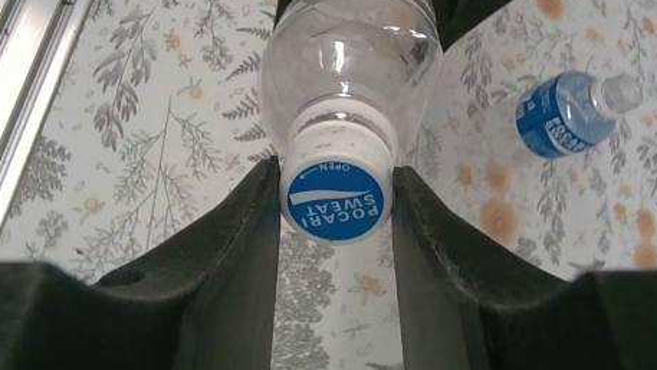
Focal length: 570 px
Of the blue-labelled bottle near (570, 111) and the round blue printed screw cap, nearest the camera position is the round blue printed screw cap.
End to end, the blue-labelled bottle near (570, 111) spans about 9 centimetres.
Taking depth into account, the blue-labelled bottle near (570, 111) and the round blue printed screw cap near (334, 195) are 33 centimetres apart.
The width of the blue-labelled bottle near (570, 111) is 6 centimetres.
